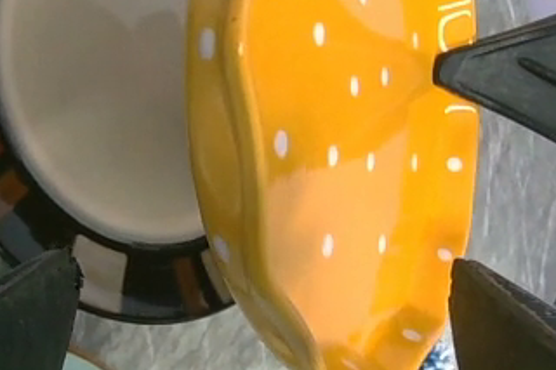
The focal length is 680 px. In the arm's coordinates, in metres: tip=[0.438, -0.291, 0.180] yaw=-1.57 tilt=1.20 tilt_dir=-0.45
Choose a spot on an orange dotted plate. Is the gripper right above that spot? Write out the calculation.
Orange dotted plate: at (336, 82)
Where the gripper would land: (262, 270)
Gap right in the image ≈ 0.055 m
Gap up in the image ≈ 0.059 m
Image right, in the arm's axes = (cos(yaw), sin(yaw)) = (cos(-1.57), sin(-1.57)) = (0.001, -1.000)
Image up, in the arm's axes = (-sin(yaw), cos(yaw)) = (1.000, 0.001)
Move = gap right * image right + gap up * image up = 0.055 * (0.001, -1.000) + 0.059 * (1.000, 0.001) = (0.059, -0.055) m
Goal = tip + move = (0.438, -0.291) + (0.059, -0.055) = (0.497, -0.346) m
Length of the move = sqrt(0.059^2 + (-0.055)^2) = 0.081 m
Lined up (within 0.02 m)? 0.081 >= 0.02, so no
